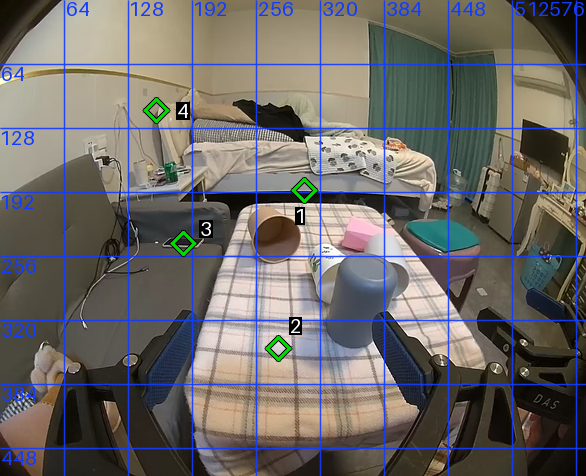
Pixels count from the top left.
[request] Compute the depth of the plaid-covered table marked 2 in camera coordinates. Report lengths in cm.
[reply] 25.5
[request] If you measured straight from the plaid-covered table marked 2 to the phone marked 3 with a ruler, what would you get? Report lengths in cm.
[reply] 72.0
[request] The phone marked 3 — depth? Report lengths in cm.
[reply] 83.7
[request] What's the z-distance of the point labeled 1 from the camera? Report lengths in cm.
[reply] 155.1
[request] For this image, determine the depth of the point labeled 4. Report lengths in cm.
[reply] 117.7
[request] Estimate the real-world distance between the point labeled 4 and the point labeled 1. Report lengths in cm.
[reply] 124.5
